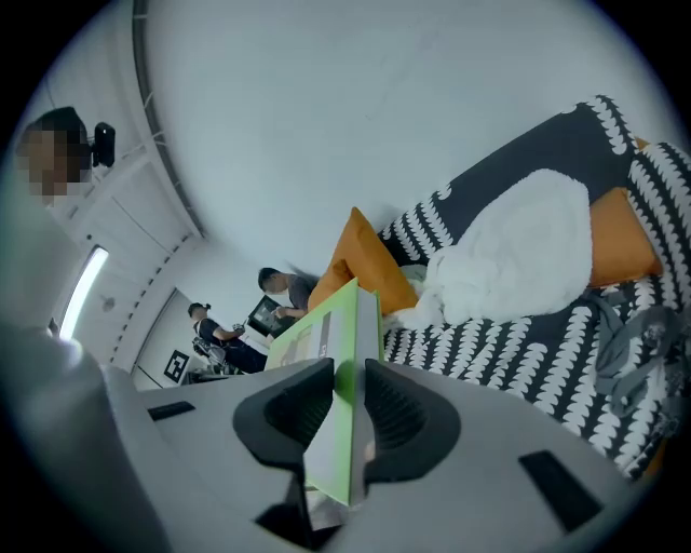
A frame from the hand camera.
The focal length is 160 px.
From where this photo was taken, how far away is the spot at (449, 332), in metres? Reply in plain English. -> Close to 0.403 m.
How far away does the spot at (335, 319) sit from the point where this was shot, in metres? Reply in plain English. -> The depth is 0.137 m.
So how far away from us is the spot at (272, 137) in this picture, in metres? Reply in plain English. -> The depth is 0.531 m.
